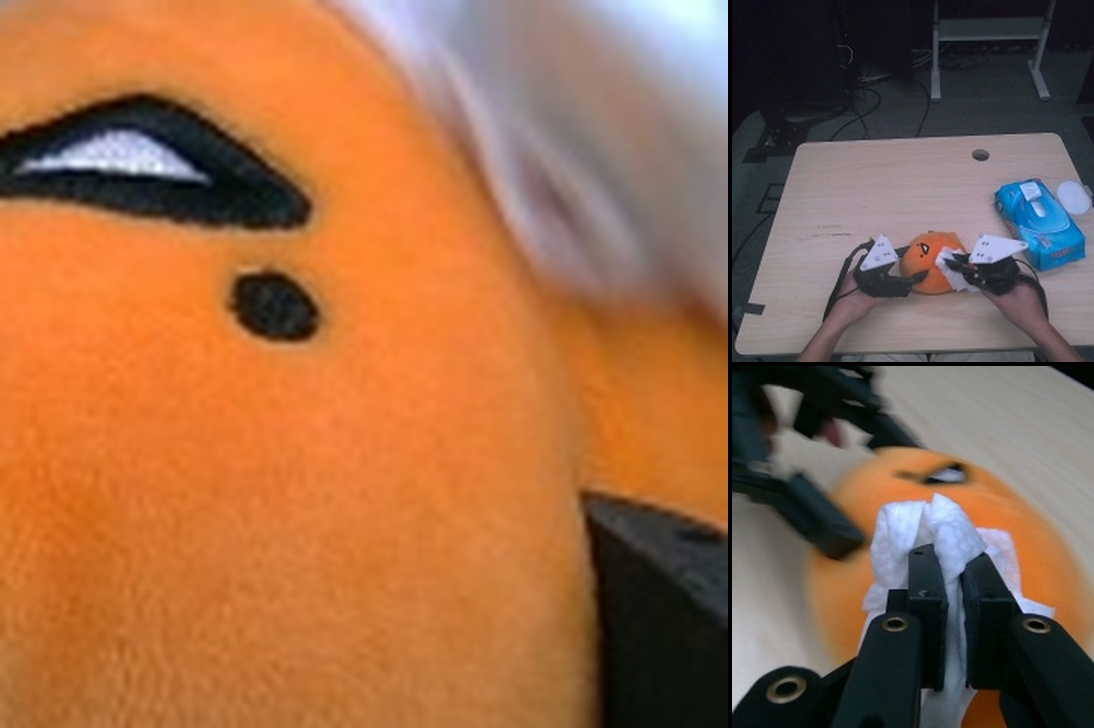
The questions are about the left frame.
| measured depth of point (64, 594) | 75 mm |
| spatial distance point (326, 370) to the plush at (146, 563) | 18 mm |
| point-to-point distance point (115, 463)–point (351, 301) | 20 mm |
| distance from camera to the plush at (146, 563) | 77 mm |
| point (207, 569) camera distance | 77 mm |
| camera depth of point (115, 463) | 79 mm |
